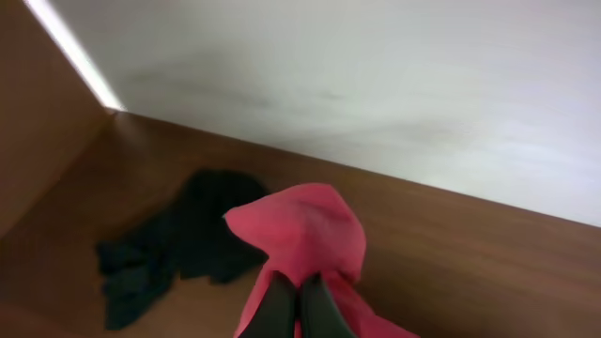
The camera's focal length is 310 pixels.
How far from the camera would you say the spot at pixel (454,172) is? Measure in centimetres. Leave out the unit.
53.1
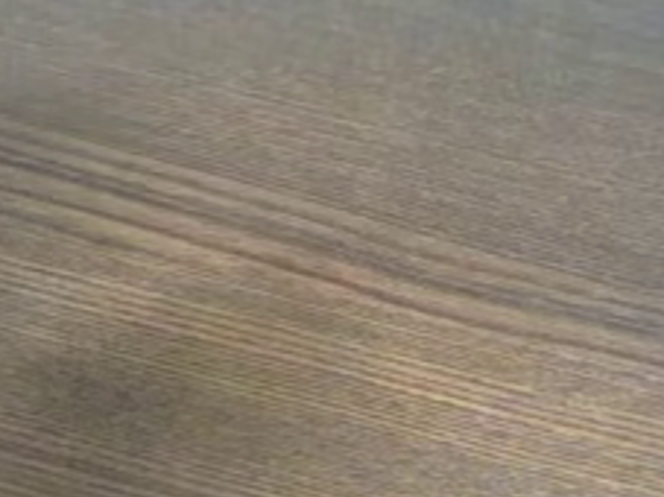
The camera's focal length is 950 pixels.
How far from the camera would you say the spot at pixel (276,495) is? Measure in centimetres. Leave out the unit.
23.9
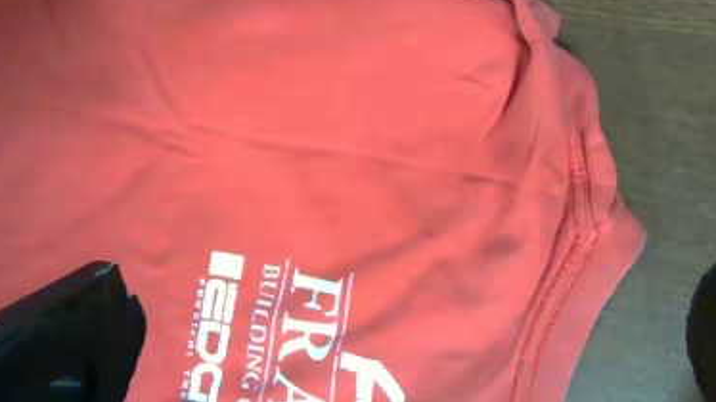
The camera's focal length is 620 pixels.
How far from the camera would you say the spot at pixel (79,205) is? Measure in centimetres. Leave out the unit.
30.1
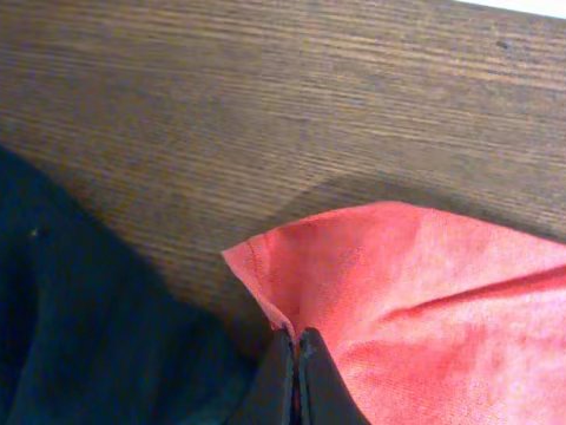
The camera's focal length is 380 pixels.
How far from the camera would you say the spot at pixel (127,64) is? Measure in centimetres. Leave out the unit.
14.6
